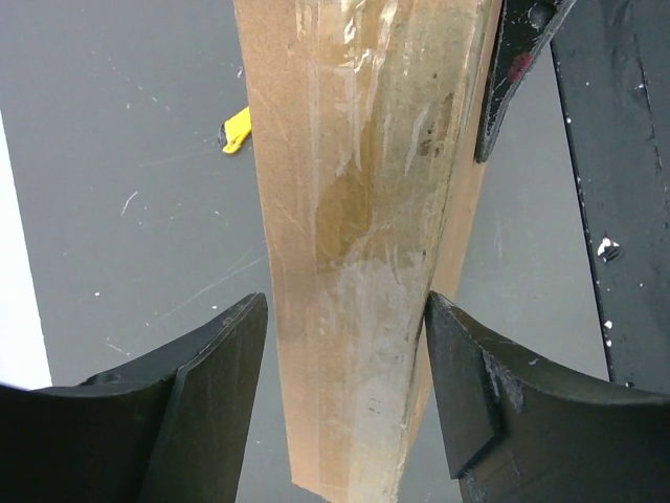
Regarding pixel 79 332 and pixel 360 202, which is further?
pixel 79 332

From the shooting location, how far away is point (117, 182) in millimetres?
531

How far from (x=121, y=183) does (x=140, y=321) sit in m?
0.181

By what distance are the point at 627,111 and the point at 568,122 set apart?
0.146 feet

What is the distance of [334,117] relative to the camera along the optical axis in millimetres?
115

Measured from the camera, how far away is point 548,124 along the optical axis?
0.370m

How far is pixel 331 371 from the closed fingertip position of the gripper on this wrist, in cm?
3.7

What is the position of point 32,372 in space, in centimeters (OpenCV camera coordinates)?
(-45.2, 17.7, 59.4)

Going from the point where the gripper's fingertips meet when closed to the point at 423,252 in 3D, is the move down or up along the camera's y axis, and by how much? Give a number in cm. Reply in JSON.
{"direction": "up", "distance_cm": 1.9}

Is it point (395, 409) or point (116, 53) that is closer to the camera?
point (395, 409)

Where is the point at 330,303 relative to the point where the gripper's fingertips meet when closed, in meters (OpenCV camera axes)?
(-0.005, 0.000, 0.003)

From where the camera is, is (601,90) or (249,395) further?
(601,90)

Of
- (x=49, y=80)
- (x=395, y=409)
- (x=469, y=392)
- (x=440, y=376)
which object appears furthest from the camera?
(x=49, y=80)

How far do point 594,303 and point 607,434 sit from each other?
0.377m

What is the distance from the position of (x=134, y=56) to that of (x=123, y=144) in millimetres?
111

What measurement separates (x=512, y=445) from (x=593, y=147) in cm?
36.9

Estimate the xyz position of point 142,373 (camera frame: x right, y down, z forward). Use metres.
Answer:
(-0.038, 0.023, 0.079)

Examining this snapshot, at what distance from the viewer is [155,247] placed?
518 millimetres

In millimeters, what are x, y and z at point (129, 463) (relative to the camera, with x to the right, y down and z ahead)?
(-32, 32, 61)

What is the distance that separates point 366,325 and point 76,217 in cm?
55.6

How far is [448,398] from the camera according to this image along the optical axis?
0.114 meters

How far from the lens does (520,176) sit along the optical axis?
0.380m

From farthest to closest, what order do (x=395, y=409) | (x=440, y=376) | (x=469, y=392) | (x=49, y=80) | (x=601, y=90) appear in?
(x=49, y=80) > (x=601, y=90) > (x=395, y=409) > (x=440, y=376) > (x=469, y=392)

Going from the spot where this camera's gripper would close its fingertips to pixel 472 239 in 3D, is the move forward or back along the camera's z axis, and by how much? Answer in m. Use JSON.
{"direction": "forward", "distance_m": 0.248}

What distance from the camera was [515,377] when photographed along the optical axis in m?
0.075

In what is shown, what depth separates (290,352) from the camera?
6.81 inches

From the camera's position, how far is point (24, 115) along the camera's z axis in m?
0.579
